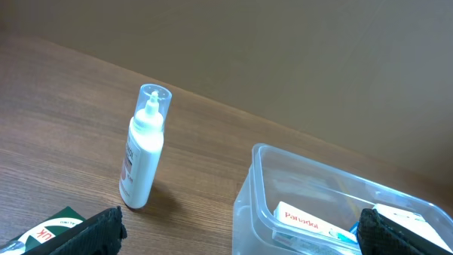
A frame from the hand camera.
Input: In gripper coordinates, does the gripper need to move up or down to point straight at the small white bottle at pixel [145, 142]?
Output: The gripper should go down.
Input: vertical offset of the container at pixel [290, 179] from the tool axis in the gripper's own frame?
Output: You'd move 13.6 cm down.
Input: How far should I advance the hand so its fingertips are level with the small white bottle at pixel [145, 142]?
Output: 13.7 cm from the fingertips.
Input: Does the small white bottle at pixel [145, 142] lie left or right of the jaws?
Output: Left, that's it.
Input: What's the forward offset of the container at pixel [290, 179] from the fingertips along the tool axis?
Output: 21.1 cm.
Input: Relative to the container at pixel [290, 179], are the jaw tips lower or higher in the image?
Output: The jaw tips are lower in the image.
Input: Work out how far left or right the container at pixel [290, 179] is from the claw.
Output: Close to 6.8 cm right.
